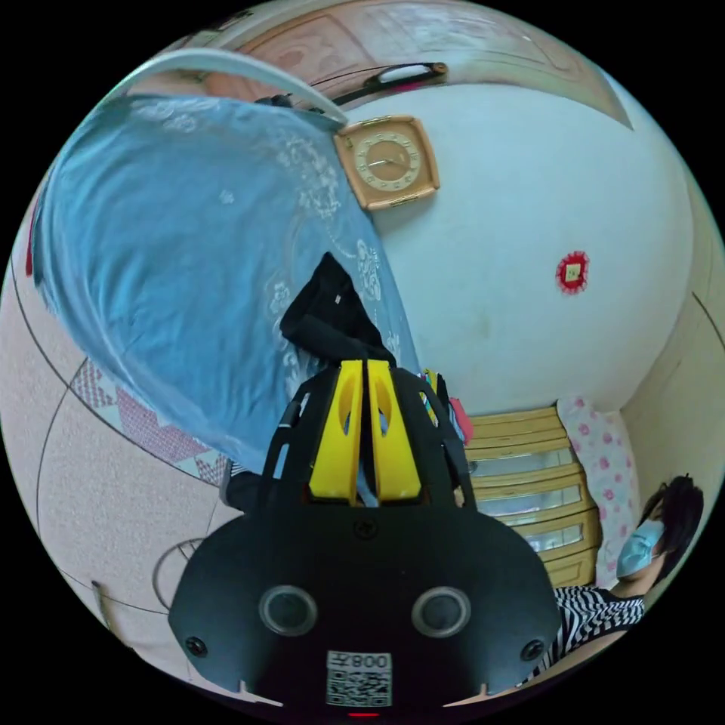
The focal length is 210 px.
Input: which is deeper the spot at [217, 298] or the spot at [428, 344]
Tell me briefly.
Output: The more distant is the spot at [428, 344].
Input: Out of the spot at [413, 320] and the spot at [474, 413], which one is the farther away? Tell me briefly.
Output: The spot at [474, 413] is farther.
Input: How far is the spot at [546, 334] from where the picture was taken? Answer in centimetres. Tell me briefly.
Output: Somewhere near 97.5 cm.
